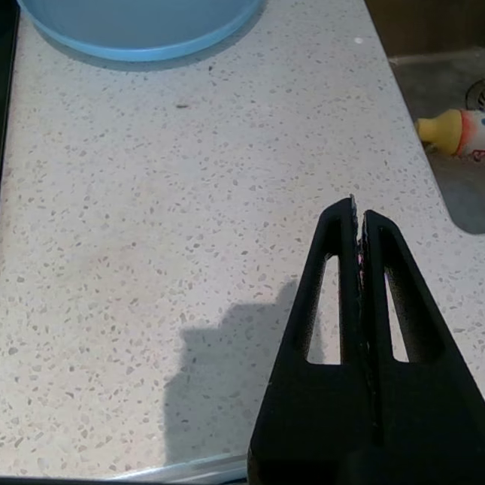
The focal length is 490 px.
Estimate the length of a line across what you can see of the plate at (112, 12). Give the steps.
Real span ≈ 16.0 cm
Opposite edges: (24, 12), (256, 12)
Span in pixels = 256 − 24 = 232 px
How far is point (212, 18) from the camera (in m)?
0.38
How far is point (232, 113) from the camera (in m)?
0.34
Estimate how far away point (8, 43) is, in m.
0.36
